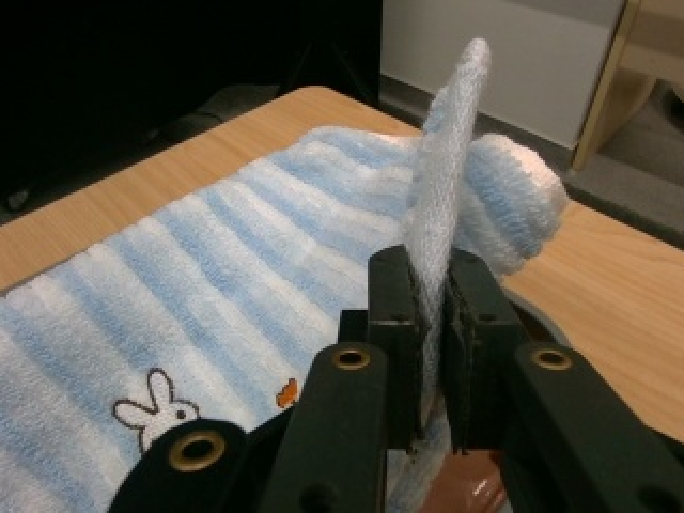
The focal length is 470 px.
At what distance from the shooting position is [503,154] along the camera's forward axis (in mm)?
132

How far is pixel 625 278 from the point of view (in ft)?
0.959

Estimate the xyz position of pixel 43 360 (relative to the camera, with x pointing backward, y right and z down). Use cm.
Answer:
(-13.5, -8.2, 2.9)

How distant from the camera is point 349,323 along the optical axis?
0.091 meters

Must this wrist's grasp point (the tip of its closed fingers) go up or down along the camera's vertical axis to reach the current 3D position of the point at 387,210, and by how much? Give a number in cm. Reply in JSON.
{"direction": "up", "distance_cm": 2.3}

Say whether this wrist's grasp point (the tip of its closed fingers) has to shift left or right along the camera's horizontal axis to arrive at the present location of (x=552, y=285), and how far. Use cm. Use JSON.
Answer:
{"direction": "right", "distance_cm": 11.9}

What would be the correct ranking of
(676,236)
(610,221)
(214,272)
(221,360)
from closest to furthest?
(221,360), (214,272), (610,221), (676,236)

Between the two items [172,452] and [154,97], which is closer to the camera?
[172,452]

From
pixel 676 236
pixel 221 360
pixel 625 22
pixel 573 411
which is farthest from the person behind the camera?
pixel 676 236

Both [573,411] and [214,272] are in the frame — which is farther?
[214,272]

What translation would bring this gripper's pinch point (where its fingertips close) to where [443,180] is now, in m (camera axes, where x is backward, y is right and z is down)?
(-0.001, 0.007, -0.025)

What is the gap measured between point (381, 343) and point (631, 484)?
0.136 feet

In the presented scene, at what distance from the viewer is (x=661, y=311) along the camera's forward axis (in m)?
0.272

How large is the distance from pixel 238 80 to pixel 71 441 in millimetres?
1436

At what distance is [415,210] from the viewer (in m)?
0.123

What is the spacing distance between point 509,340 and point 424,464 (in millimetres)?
36

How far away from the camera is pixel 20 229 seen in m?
0.366

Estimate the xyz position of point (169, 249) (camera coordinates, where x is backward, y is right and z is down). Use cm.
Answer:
(-17.1, -6.1, -0.3)

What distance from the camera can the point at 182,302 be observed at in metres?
0.163

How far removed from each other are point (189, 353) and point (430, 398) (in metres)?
0.090

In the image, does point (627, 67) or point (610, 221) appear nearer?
point (610, 221)

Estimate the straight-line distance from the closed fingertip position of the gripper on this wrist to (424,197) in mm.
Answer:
22

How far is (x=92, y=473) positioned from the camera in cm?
13.5

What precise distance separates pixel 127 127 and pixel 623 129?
4.932 ft

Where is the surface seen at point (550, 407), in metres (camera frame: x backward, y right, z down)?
(-0.057, 0.027, 0.019)

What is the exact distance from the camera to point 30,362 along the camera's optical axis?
14.2cm

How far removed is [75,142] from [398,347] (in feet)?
4.680
